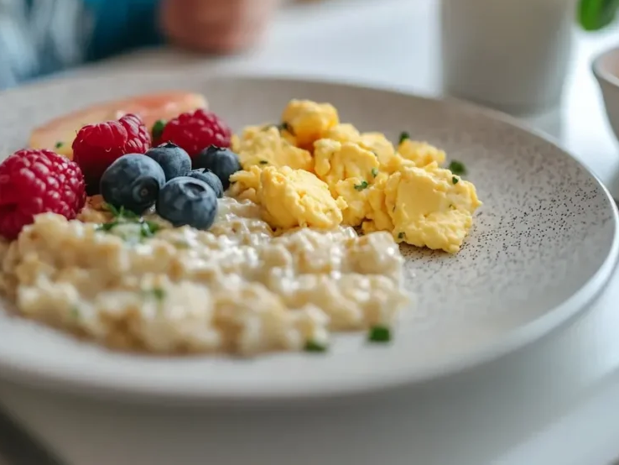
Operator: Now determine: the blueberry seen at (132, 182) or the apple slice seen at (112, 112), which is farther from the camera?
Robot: The apple slice, it's more distant.
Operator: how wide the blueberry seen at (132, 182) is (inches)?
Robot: Best guess: 0.6 in.
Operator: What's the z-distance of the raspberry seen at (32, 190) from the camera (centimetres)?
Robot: The camera is 28.2 cm from the raspberry seen at (32, 190).
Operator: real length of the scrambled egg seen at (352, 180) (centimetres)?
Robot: Best guess, 6.3 cm.
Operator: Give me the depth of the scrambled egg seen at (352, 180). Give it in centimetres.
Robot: Maybe 31.3 cm.
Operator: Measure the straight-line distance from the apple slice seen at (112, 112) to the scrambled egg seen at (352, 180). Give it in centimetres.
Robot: Estimated: 8.3 cm.
